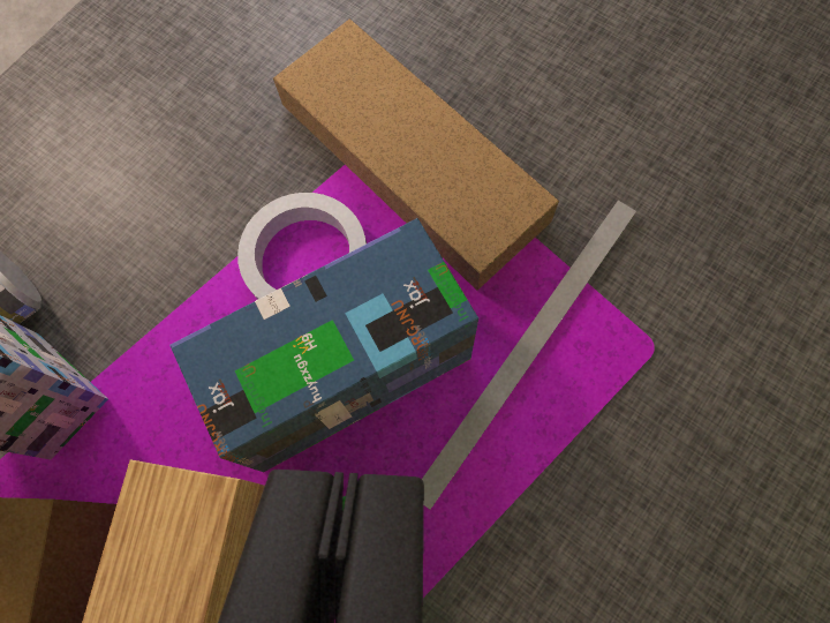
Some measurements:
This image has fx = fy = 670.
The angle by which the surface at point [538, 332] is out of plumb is 90 deg.
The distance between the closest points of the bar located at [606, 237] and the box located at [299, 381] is 2.3 centimeters.
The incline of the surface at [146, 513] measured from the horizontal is 0 deg.
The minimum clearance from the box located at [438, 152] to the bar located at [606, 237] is 3.5 centimeters.
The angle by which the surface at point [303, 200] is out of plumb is 90 deg.
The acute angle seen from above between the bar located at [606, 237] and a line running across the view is 54 deg.
